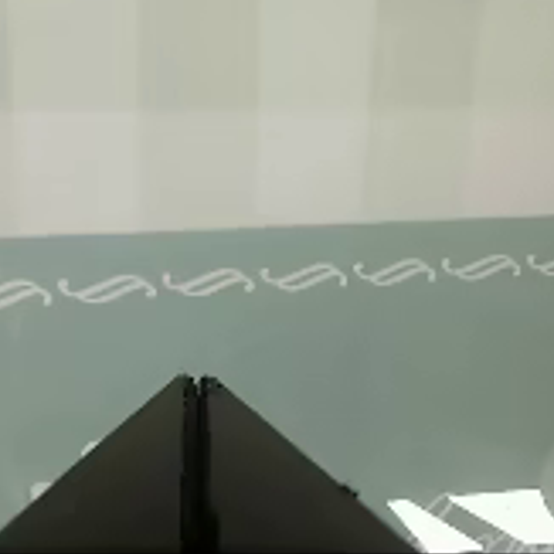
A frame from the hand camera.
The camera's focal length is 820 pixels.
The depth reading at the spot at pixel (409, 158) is 29.7 cm.
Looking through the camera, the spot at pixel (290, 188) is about 28.7 cm away.
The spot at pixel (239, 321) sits 29.3 cm from the camera.
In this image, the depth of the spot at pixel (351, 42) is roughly 28.0 cm.
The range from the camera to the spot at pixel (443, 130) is 29.8 cm.
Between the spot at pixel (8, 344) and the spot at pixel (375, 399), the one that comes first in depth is the spot at pixel (8, 344).
